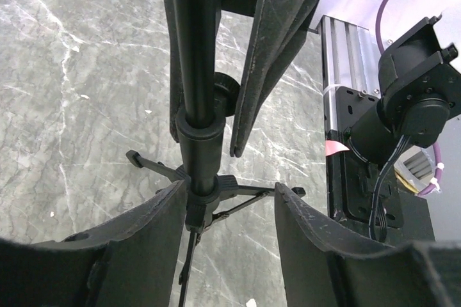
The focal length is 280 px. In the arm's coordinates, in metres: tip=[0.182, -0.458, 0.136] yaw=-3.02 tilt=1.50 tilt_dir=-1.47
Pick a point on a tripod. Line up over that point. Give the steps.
Tripod: pixel (211, 89)
Where the gripper would land: (230, 187)
Error right in the picture ~ -0.020 m
Error up in the picture ~ 0.000 m
Picture right, in the arm's axes = (cos(yaw), sin(yaw)) = (cos(-3.02), sin(-3.02)) = (-0.993, -0.121)
Picture up, in the arm's axes = (-sin(yaw), cos(yaw)) = (0.121, -0.993)
Move = error right * picture right + error up * picture up = -0.020 * (-0.993, -0.121) + 0.000 * (0.121, -0.993) = (0.020, 0.002) m
Target = tip + move = (0.182, -0.458) + (0.020, 0.002) = (0.202, -0.456) m
Length of the move = sqrt(0.020**2 + 0.002**2) = 0.02010 m
Already lined up (within 0.02 m)? 0.02010 >= 0.02, so no
